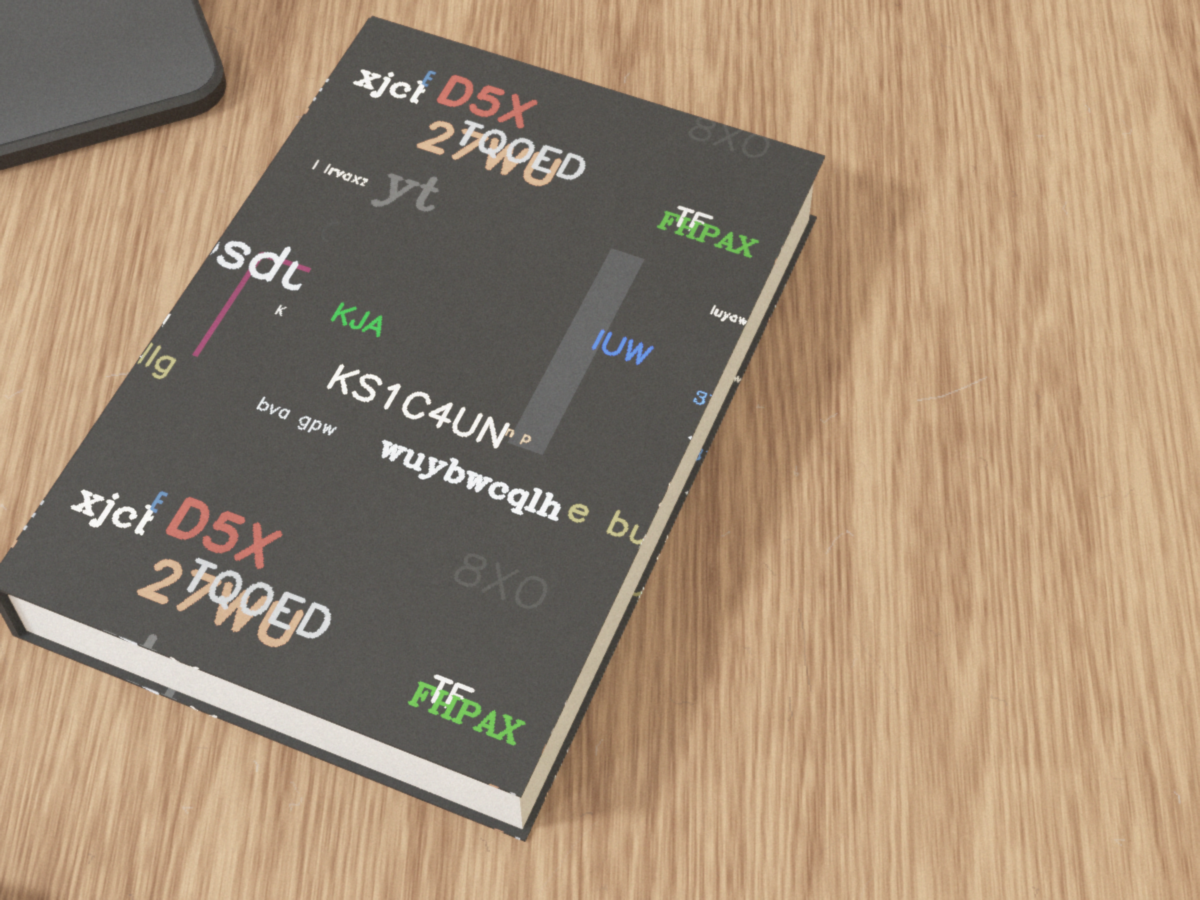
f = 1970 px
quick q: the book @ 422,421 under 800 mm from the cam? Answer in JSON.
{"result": true}
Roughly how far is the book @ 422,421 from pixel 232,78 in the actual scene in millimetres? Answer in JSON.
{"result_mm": 138}
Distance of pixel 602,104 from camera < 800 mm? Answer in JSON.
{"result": true}
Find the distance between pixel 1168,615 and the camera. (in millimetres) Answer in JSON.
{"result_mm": 424}
